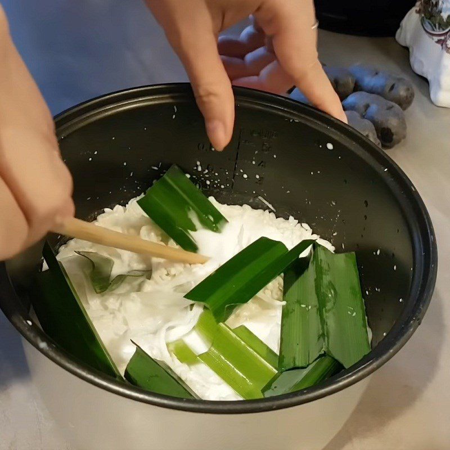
<question>From where the camera stands, is the purple sweet potato seen at column 383, row 85 or the green plant leaf seen at column 68, row 316 closer?
[A] the purple sweet potato
[B] the green plant leaf</question>
<answer>B</answer>
<question>Estimate how far from the lens the wooden chopstick is.
[A] 18.1 inches
[B] 3.8 inches
[C] 8.3 inches
[D] 39.4 inches</question>
<answer>A</answer>
<question>What's the grasp width for the wooden chopstick? In inches, please.</question>
<answer>0.3 inches</answer>
